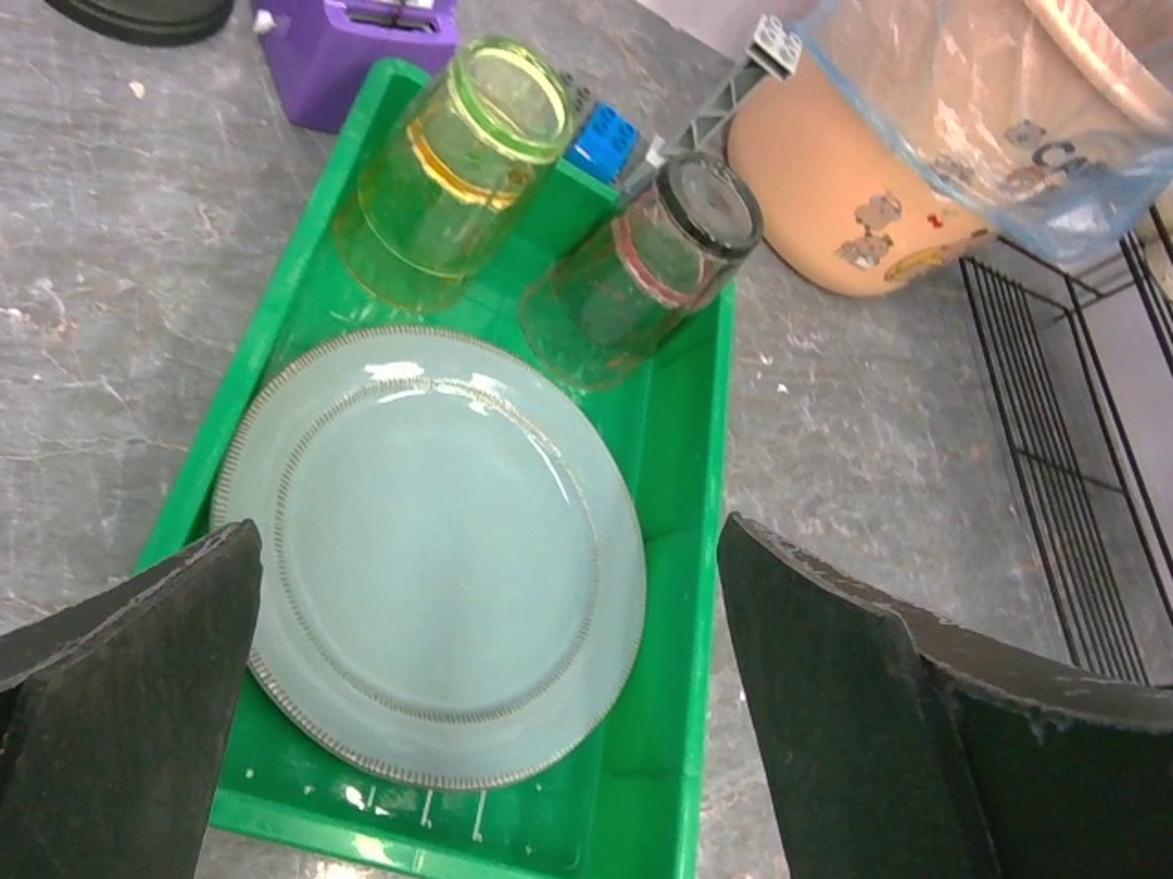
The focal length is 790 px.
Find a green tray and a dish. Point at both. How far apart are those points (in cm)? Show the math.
Green tray: at (600, 819), depth ~ 36.6 cm
Dish: at (422, 477), depth ~ 38.7 cm
Gap in the image plane ~ 18.0 cm
Depth gap = 38.7 - 36.6 = 2.1 cm
Total distance = sqrt(gap in the image plane**2 + depth gap**2) = sqrt(18.0**2 + 2.1**2) = 18.1 cm
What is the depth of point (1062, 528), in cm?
68.6
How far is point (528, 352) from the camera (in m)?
0.467
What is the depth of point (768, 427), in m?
0.552
